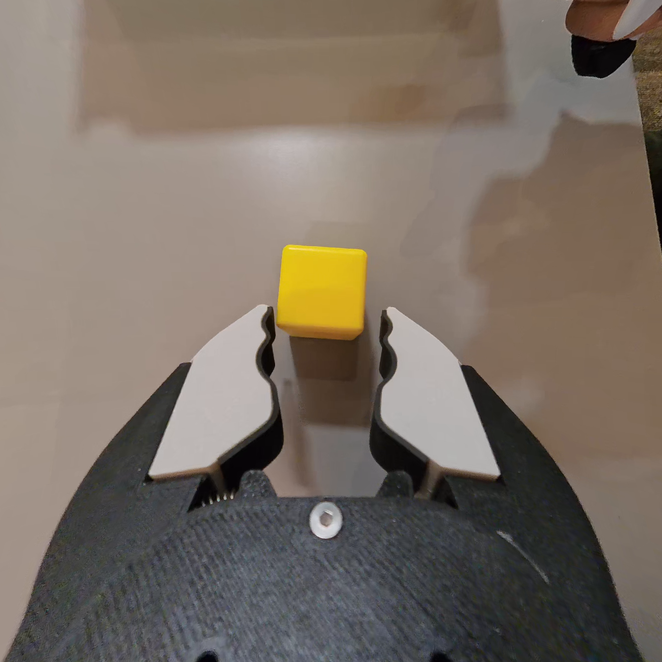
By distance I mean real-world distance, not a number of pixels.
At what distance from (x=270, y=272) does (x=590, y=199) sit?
0.213 metres

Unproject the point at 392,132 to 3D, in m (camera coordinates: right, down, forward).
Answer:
(0.041, -0.133, 0.186)

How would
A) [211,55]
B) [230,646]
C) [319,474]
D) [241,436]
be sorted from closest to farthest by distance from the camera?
[230,646] < [241,436] < [319,474] < [211,55]

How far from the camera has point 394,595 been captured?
0.042 m

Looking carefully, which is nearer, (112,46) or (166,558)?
(166,558)

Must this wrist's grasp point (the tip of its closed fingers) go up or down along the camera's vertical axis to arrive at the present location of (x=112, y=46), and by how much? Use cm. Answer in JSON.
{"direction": "up", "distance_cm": 18.7}

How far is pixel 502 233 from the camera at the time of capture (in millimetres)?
178

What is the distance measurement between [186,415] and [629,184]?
28.2cm

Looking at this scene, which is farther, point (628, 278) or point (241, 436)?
point (628, 278)

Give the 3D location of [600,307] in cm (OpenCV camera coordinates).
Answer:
(16.8, -1.5, 17.3)

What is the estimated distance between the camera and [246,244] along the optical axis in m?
0.177

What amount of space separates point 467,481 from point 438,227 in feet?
0.524

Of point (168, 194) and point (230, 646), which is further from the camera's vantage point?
point (168, 194)

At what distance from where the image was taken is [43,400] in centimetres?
16.6

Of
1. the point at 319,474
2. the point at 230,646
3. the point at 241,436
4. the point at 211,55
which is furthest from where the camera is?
the point at 211,55

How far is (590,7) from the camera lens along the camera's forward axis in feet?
0.439

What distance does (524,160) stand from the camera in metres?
0.183

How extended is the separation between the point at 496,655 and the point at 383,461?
1.58 inches

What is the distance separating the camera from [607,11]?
0.426 feet

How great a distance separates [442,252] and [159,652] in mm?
192

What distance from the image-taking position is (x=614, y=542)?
0.517 ft

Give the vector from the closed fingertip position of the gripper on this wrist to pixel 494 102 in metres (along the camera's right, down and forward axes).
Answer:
(0.112, -0.145, 0.044)

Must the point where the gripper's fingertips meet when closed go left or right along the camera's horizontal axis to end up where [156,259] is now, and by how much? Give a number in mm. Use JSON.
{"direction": "left", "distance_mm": 109}

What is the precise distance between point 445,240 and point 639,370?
0.461 ft

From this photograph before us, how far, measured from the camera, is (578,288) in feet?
0.572

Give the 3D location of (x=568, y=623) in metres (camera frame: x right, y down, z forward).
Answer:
(0.034, 0.041, 0.039)

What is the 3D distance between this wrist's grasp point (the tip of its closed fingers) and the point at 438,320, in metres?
0.074
